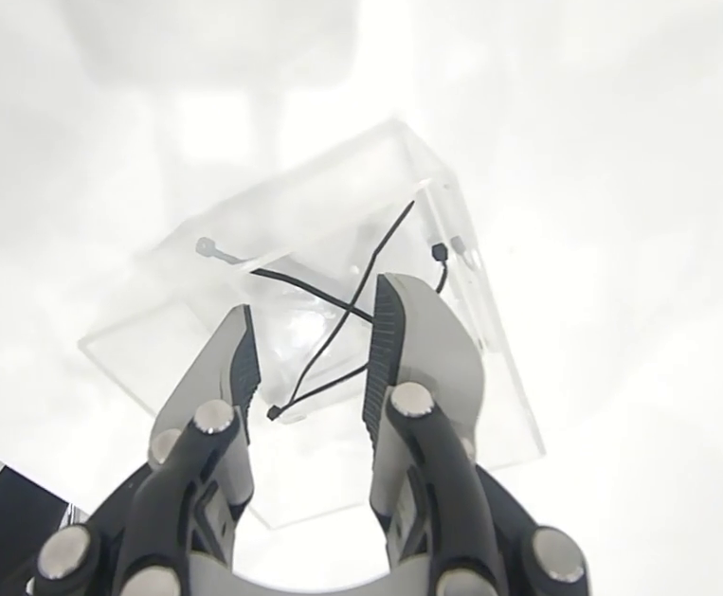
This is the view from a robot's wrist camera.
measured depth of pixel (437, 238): 132 mm
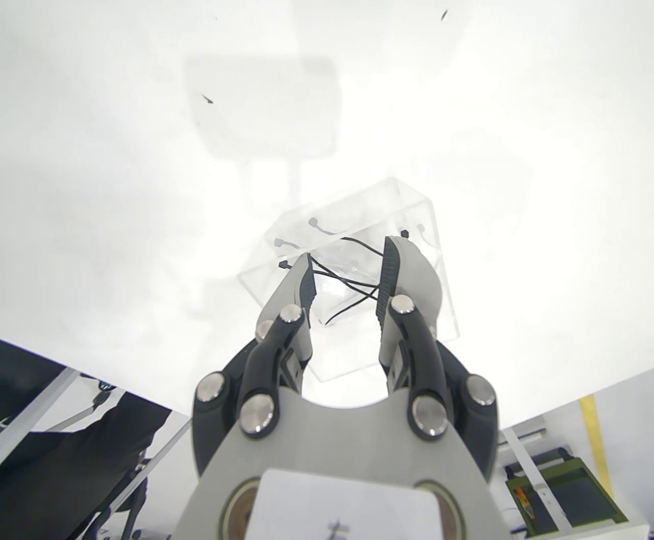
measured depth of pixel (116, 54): 95 mm
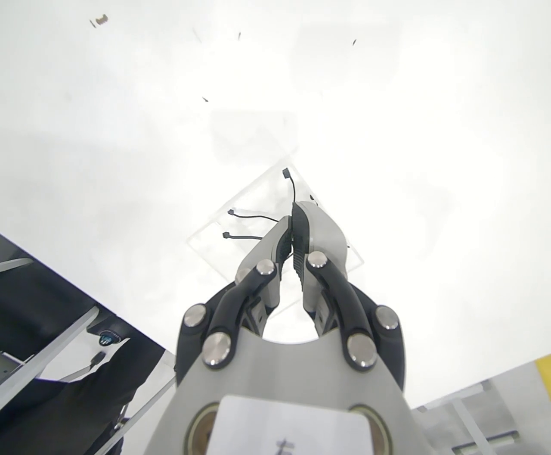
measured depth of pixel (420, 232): 175 mm
